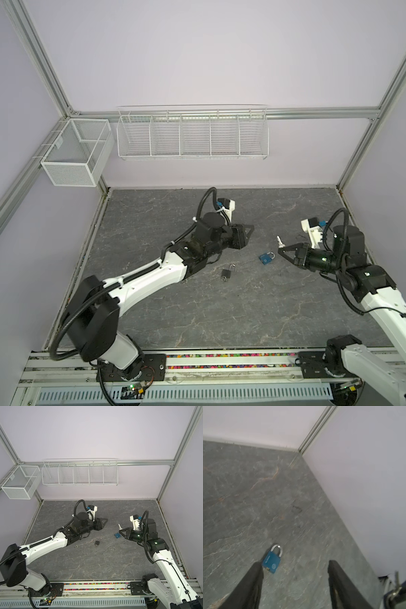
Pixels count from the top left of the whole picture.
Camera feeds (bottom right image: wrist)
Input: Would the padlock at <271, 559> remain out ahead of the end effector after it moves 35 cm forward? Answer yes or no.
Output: No
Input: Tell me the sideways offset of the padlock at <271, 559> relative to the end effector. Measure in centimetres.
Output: 5.0 left
